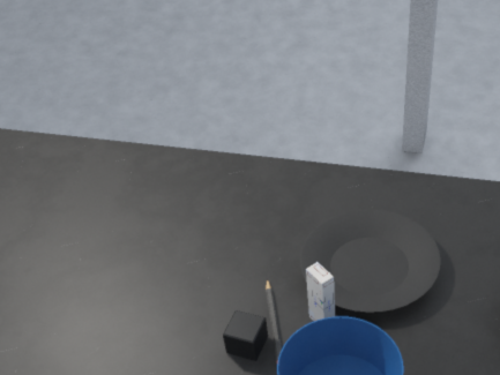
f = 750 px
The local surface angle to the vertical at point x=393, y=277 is 90 degrees.
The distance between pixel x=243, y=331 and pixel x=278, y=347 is 0.047 m.
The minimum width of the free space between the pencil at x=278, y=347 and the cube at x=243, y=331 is 0.005 m.
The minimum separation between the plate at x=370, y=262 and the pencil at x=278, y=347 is 0.041 m.
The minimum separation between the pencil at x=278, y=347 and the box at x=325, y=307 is 0.037 m.
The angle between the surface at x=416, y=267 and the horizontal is 25 degrees.
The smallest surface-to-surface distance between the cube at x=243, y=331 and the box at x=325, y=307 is 0.054 m.
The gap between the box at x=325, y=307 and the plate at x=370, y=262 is 0.005 m.
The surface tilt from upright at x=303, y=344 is 7 degrees.
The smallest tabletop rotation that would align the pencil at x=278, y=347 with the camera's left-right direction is 84 degrees.
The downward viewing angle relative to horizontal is 41 degrees.
